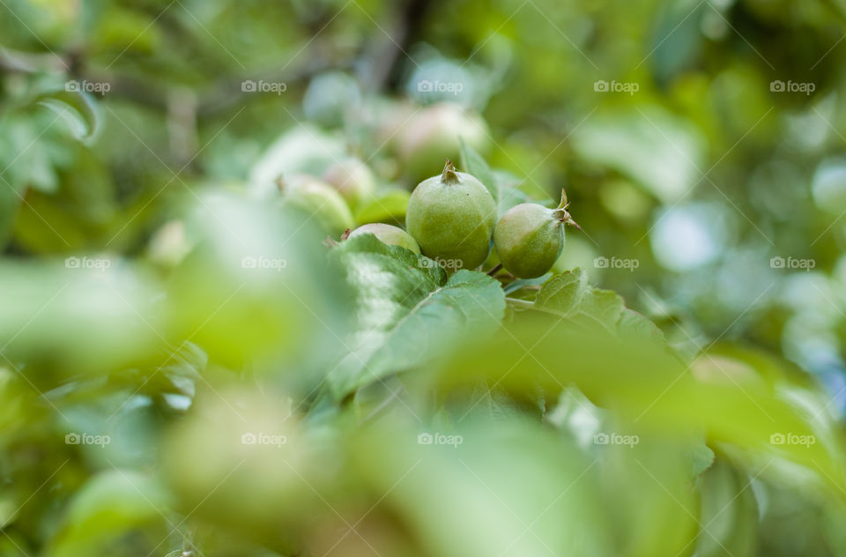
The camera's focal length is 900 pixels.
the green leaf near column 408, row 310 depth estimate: 26 cm
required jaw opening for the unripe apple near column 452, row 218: 3 cm
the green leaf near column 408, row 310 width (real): 4 cm
